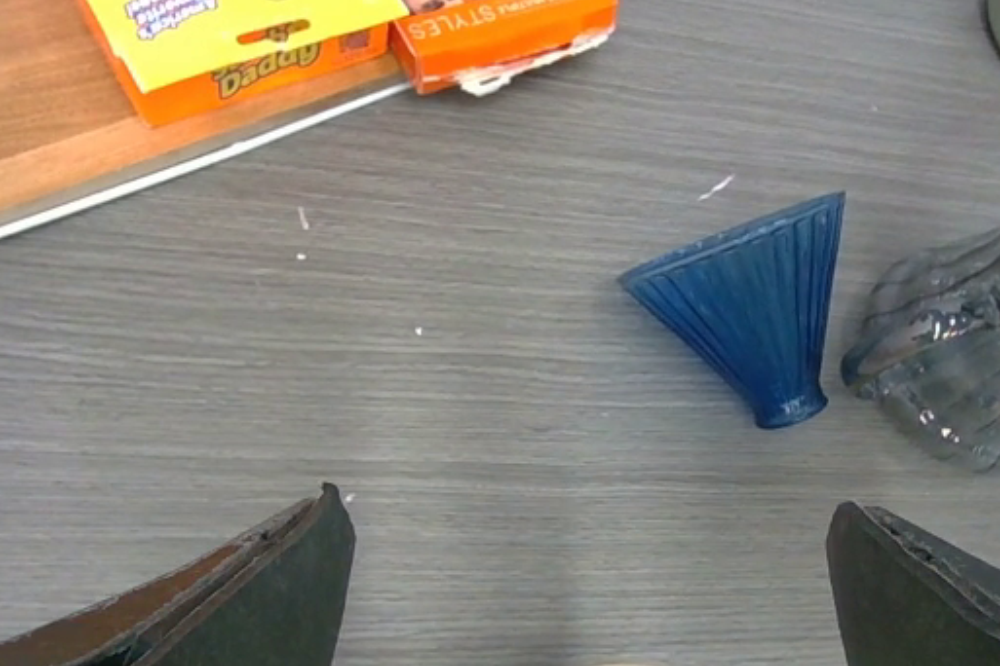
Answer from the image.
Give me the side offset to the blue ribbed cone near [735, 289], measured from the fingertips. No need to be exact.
Around 5 cm to the right.
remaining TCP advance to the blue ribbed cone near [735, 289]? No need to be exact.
17 cm.
